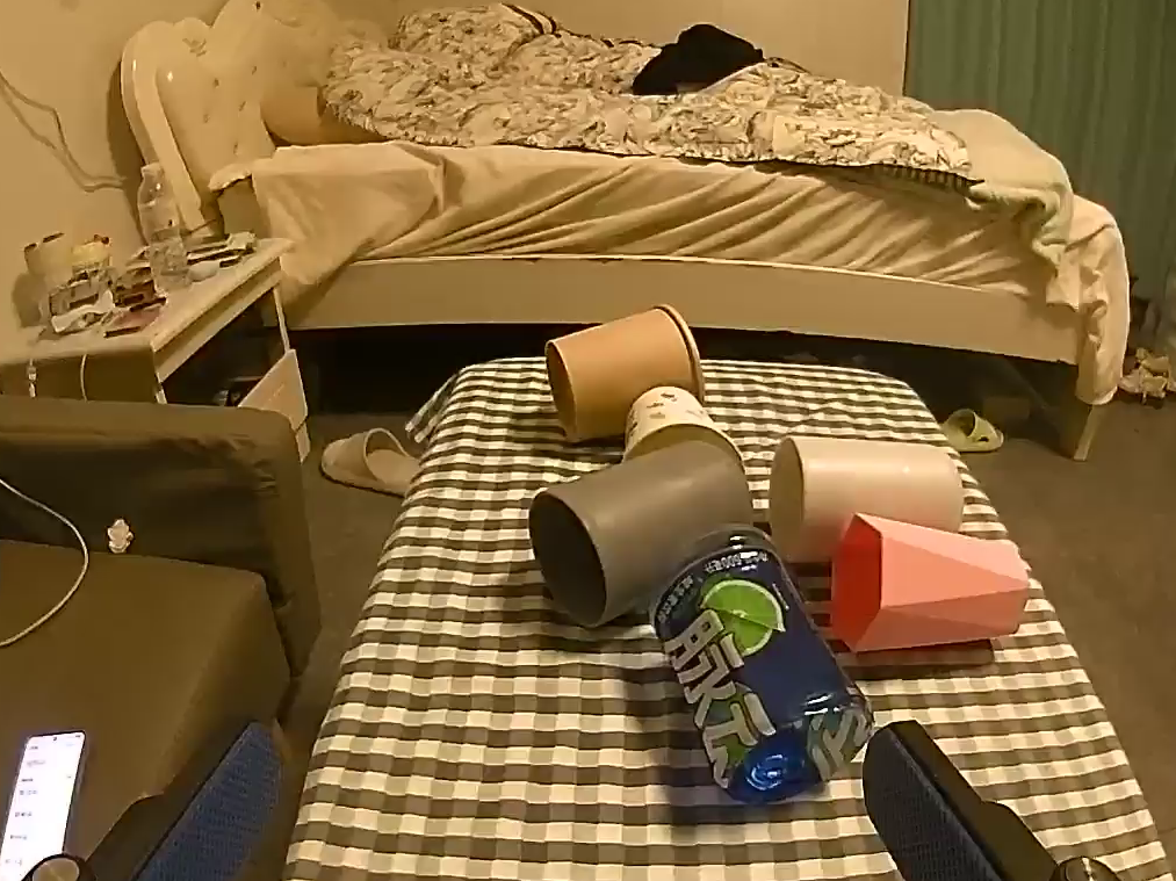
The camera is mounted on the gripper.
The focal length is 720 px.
Where in the image do you see a white cup, and how far from the camera (in metres)? Format: JSON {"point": [864, 483], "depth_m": 0.353}
Locate the dark sofa with one point. Format: JSON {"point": [16, 611]}
Along the viewing direction, how far away is the small patterned cup in metres? Format: JSON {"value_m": 0.393}
Can you see a bed? Format: JSON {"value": true}
